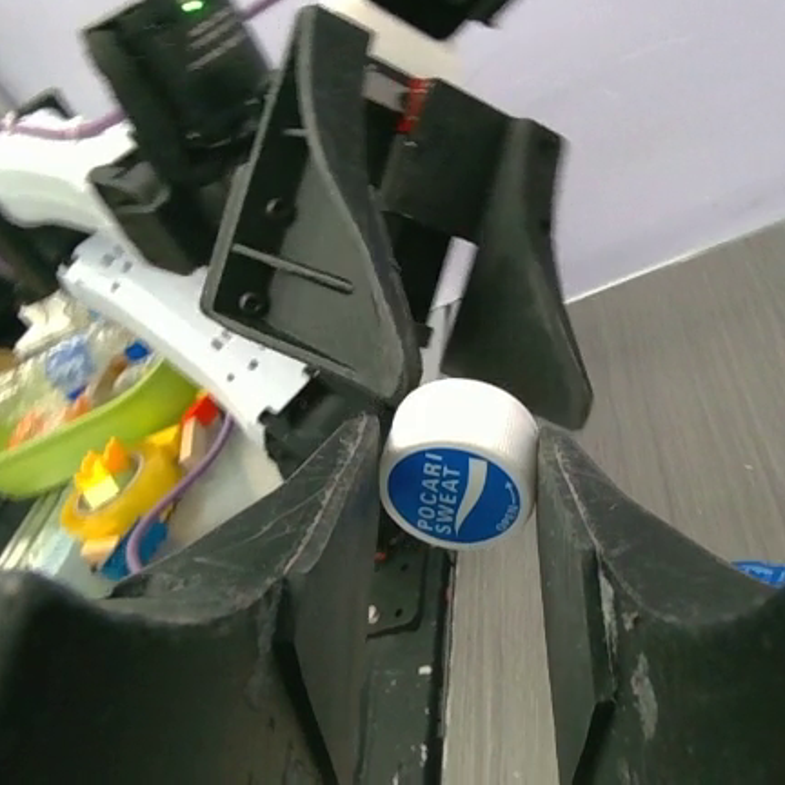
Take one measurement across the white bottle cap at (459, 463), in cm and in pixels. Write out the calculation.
Real size ≈ 3.1 cm
Endpoints: (459, 378), (459, 549)
Apparent size = 549 − 378 = 171 px
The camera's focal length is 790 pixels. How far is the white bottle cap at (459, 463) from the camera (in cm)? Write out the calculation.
Depth = focal length × real size / apparent size = 790 × 3.1 / 171 = 14.3 cm
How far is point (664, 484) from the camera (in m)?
0.542
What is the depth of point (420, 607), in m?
0.549
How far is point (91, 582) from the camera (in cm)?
77.5
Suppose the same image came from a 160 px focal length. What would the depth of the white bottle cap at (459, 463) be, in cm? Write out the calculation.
Depth = focal length × real size / apparent size = 160 × 3.1 / 171 = 2.9 cm
